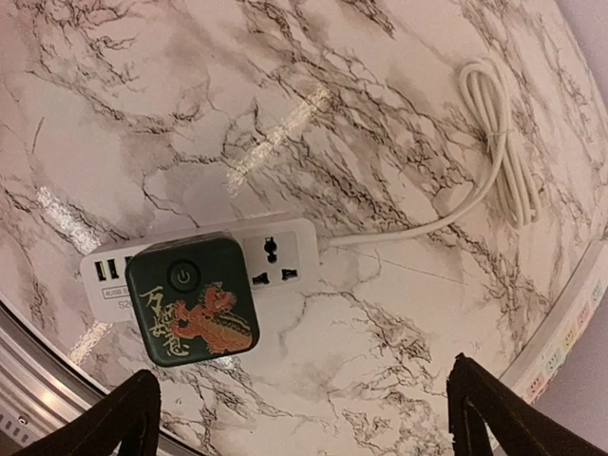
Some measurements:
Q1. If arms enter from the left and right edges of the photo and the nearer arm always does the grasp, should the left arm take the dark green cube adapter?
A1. Yes

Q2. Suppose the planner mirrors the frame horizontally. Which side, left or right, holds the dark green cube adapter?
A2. Right

